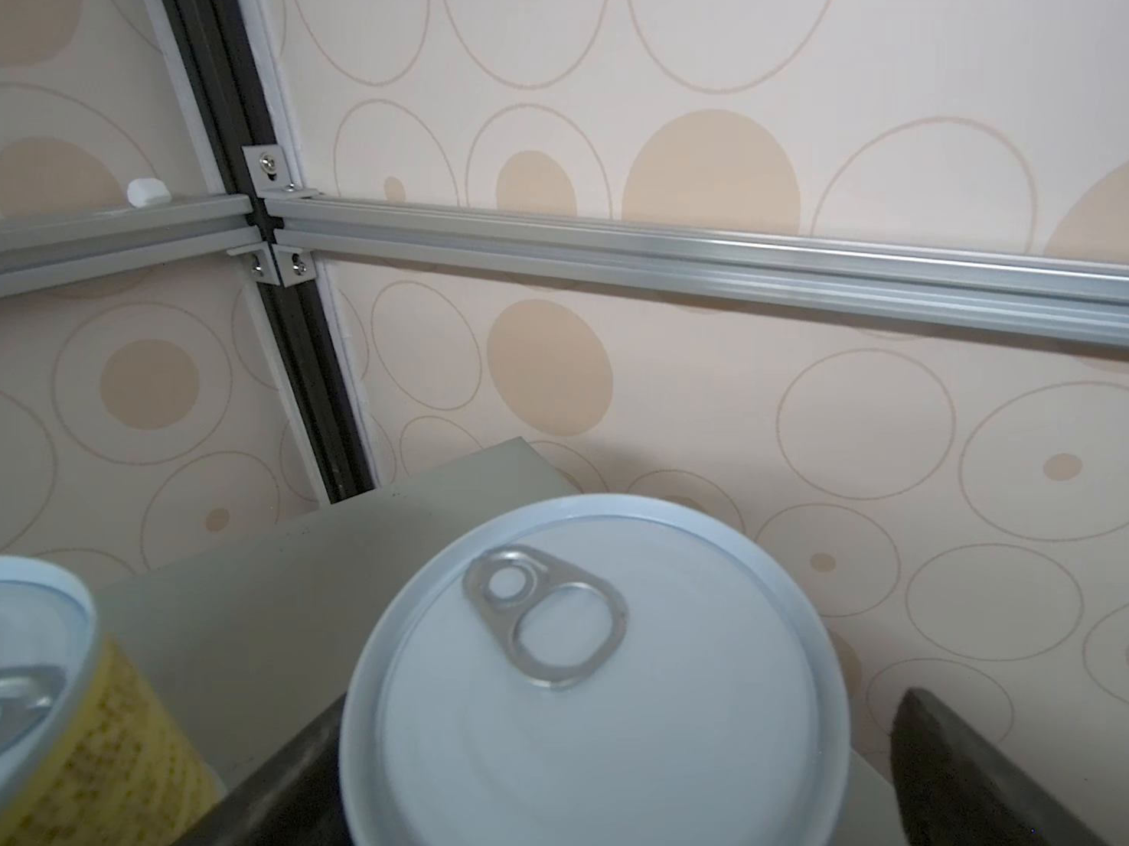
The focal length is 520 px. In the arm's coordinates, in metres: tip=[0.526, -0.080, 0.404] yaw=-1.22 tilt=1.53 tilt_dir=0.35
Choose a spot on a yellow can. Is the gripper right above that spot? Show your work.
Yellow can: pixel (61, 779)
Spot straight below the gripper: (630, 727)
Gap right in the image ≈ -0.081 m
Gap up in the image ≈ -0.016 m
Image right, in the arm's axes = (cos(yaw), sin(yaw)) = (cos(-1.22), sin(-1.22)) = (0.344, -0.939)
Image up, in the arm's axes = (-sin(yaw), cos(yaw)) = (0.939, 0.344)
Move = gap right * image right + gap up * image up = -0.081 * (0.344, -0.939) + (-0.016) * (0.939, 0.344) = (-0.043, 0.071) m
New position = tip + move = (0.526, -0.080) + (-0.043, 0.071) = (0.483, -0.009) m
Distance to move = sqrt((-0.043)^2 + 0.071^2) = 0.083 m
Lined up (within 0.02 m)? 0.083 >= 0.02, so no
